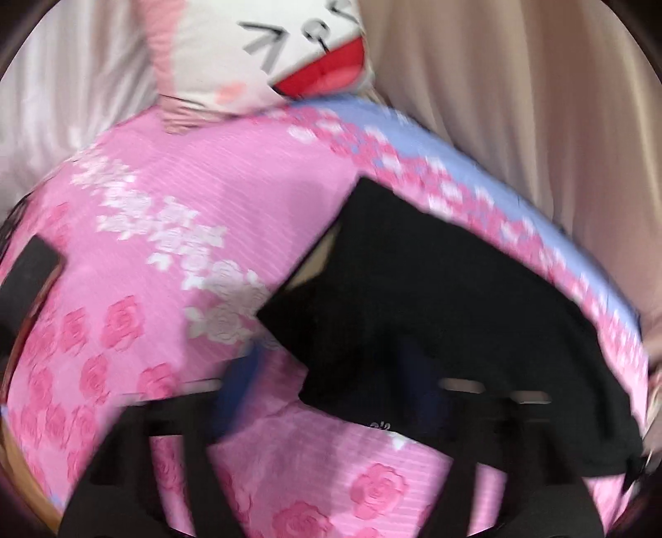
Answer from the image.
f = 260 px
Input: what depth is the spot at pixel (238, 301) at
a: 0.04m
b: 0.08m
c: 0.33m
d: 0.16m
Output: d
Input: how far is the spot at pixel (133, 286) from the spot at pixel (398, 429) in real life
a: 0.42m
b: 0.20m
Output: b
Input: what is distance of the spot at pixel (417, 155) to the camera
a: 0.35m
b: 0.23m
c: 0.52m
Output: a
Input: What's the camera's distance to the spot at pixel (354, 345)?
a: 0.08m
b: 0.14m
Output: b
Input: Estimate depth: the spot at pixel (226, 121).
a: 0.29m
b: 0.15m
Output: a
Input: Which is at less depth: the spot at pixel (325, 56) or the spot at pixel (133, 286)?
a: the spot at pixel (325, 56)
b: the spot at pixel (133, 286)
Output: b
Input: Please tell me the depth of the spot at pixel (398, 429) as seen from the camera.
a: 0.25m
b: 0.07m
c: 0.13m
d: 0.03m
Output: c
